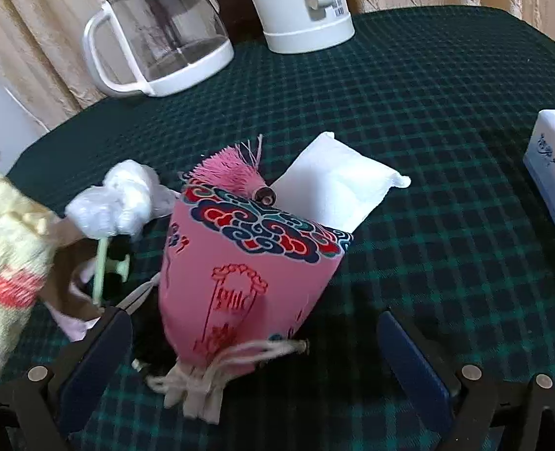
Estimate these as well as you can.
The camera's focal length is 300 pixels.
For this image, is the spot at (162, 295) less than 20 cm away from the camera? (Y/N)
Y
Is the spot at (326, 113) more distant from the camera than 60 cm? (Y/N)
N
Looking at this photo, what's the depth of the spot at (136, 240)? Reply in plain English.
The camera is 21.3 cm from the spot at (136, 240).
